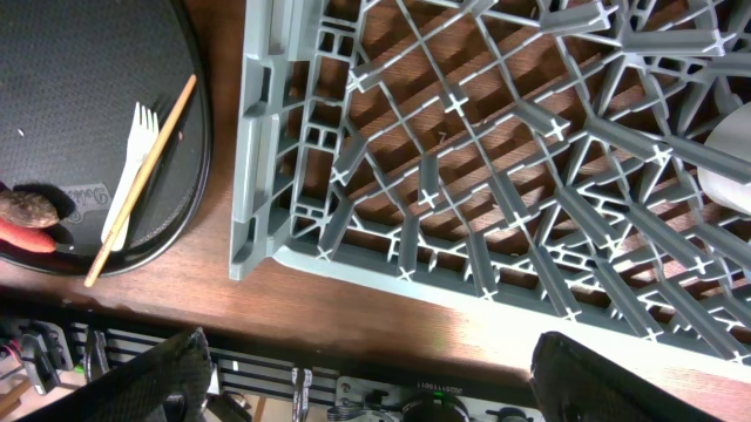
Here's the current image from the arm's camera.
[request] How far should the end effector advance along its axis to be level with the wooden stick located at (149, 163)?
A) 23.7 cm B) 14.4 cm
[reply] A
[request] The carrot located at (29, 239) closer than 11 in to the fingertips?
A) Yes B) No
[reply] B
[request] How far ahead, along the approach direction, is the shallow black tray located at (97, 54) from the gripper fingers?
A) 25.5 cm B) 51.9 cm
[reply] A
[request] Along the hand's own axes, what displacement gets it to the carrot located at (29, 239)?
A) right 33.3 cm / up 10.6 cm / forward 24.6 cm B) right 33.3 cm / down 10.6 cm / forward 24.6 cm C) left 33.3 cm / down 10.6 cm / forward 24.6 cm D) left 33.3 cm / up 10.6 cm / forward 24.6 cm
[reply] C
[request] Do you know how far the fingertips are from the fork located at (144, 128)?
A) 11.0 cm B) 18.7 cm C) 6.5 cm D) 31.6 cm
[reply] D
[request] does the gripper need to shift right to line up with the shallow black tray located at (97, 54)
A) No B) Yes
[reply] A
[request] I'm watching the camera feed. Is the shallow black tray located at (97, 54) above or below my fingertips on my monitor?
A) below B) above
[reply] B
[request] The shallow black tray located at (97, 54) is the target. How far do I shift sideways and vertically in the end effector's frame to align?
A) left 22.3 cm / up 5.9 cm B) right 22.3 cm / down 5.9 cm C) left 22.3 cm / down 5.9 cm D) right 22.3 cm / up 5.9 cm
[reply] A
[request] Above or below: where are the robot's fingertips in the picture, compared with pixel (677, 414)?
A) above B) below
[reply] A
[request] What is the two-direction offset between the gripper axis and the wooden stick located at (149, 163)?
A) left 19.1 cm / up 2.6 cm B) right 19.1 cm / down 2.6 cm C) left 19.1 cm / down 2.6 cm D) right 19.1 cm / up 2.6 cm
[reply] C
